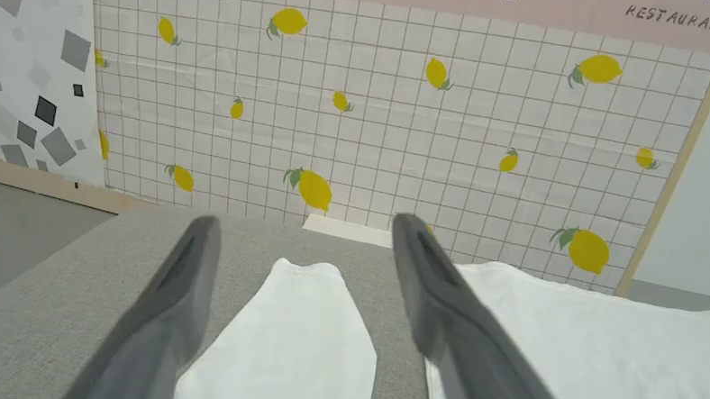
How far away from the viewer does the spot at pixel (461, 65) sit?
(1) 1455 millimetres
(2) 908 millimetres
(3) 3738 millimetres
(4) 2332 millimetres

2

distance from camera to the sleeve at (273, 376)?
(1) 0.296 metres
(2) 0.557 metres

1

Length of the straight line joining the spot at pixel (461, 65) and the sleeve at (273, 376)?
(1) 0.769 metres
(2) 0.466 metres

1

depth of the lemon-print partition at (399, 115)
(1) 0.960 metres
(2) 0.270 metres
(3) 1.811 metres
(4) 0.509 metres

1

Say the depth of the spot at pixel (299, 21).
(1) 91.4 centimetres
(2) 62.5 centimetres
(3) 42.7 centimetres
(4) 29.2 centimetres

1

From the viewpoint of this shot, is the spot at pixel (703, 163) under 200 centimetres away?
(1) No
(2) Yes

2

